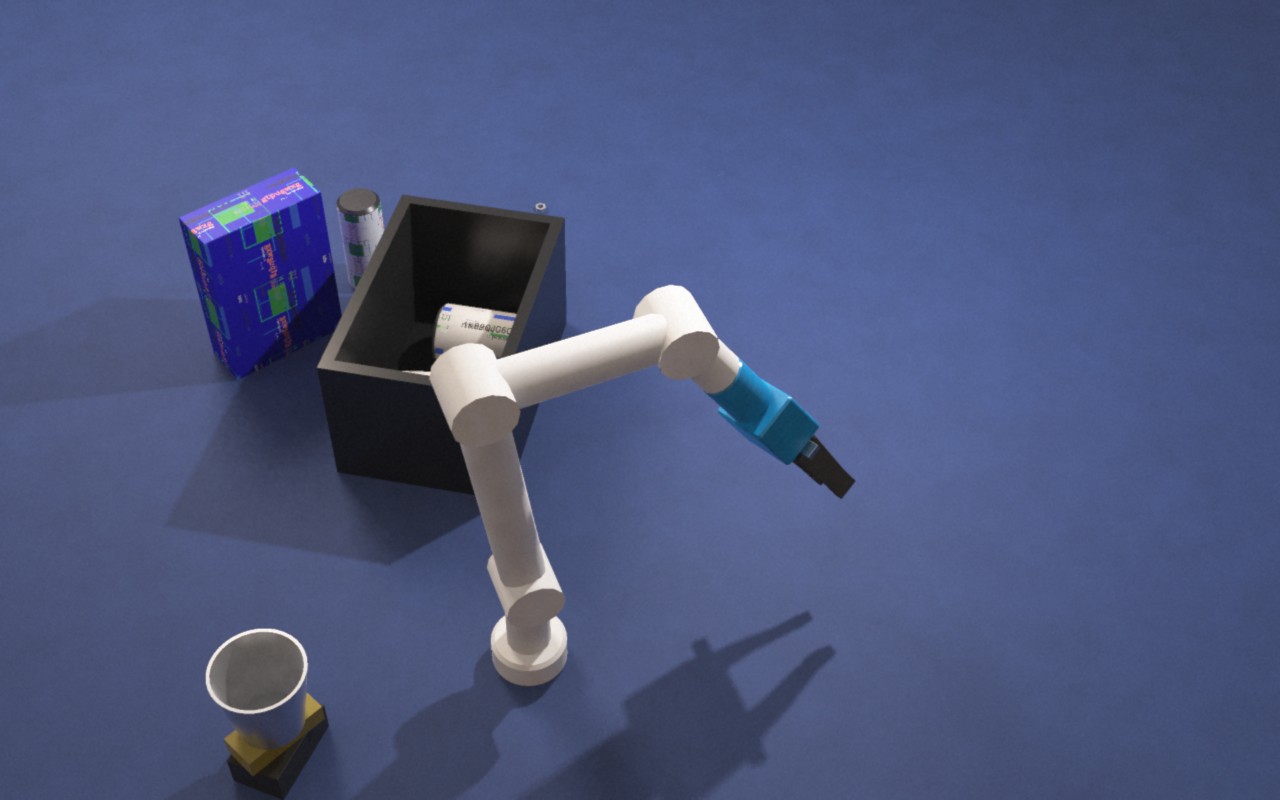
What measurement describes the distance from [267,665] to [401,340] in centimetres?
53.6

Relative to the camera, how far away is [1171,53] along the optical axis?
2.326 meters

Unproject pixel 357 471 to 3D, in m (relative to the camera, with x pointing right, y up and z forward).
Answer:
(-0.322, -0.081, 1.681)

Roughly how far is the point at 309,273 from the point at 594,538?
0.477 metres

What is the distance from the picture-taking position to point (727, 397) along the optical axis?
137.5 cm

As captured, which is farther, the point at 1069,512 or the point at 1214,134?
the point at 1214,134

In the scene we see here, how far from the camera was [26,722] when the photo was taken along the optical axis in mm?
1457

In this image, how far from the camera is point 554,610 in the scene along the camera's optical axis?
4.681 feet

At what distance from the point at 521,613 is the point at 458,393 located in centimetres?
30.4

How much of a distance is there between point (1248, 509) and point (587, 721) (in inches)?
31.45

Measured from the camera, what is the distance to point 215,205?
1.678 metres

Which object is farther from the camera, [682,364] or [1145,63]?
[1145,63]

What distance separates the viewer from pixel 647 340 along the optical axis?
129.5 centimetres

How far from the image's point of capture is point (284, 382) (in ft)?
5.862

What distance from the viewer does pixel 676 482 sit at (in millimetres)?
1691

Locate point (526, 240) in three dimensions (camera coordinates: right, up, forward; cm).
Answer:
(-13.6, 19.1, 176.6)

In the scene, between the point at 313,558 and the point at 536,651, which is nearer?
the point at 536,651

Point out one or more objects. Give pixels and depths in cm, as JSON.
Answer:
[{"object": "can", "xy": [359, 229], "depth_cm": 182.0}, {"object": "cup", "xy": [261, 684], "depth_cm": 140.3}]
